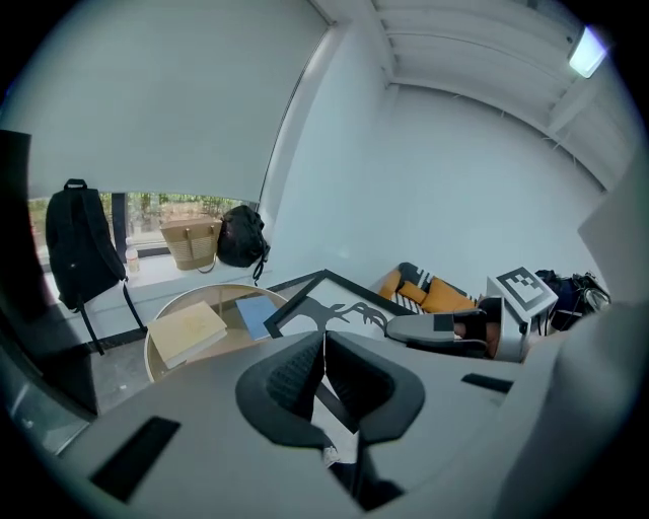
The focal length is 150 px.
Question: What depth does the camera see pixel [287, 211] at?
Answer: 115 cm

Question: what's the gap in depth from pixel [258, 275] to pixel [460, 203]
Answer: 17 cm

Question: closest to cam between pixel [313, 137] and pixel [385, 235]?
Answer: Pixel [313, 137]

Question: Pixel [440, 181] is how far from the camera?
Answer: 134 cm

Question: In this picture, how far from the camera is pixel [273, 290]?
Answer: 147 cm

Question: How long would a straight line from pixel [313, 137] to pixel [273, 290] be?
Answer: 139 cm

